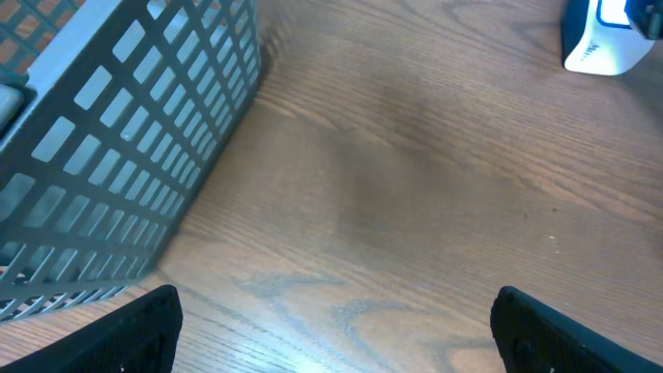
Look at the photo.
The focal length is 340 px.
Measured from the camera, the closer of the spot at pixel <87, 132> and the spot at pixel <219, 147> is the spot at pixel <87, 132>.
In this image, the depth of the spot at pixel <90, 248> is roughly 25 cm.
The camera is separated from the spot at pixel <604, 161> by 43 cm.
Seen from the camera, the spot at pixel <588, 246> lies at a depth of 40 cm.
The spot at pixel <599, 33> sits 42 cm from the camera.
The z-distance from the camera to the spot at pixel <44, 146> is 18 cm.
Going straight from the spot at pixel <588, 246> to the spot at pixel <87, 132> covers 51 cm.
